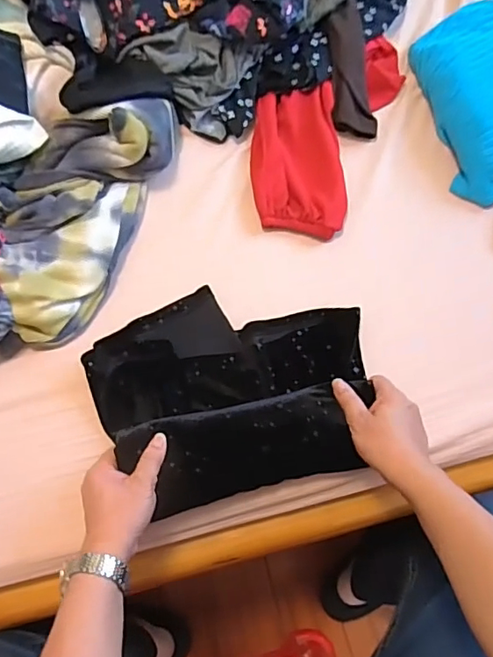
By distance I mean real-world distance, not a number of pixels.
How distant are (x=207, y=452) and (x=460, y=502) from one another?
250 millimetres

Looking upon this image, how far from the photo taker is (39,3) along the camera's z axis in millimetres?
706

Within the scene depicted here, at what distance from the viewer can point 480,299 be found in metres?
0.702

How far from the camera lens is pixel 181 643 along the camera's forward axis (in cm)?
93.4

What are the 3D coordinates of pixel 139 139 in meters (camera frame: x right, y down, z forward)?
(-0.132, -0.225, 0.674)

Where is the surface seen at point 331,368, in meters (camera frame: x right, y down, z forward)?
(0.103, 0.052, 0.637)

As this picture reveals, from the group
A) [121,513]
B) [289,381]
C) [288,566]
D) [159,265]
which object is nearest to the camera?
[121,513]

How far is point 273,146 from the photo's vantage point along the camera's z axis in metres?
0.759

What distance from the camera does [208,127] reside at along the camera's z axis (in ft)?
2.527

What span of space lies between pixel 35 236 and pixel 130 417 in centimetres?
26.1

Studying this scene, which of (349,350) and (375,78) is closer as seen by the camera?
(349,350)

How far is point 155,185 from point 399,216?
332 millimetres

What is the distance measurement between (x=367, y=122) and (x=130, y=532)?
0.631 m

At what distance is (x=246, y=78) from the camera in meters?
0.780

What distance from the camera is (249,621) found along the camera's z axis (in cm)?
97.9

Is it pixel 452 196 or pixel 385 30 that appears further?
pixel 385 30

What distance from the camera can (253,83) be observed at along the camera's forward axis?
0.781 meters

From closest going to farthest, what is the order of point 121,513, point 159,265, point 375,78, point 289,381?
point 121,513, point 289,381, point 159,265, point 375,78

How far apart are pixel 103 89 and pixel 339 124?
32.0 centimetres

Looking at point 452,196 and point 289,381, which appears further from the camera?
point 452,196

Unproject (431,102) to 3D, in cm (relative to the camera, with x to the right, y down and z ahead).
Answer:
(25.8, -31.0, 79.2)

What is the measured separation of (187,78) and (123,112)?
0.129m

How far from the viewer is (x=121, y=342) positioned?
2.070ft
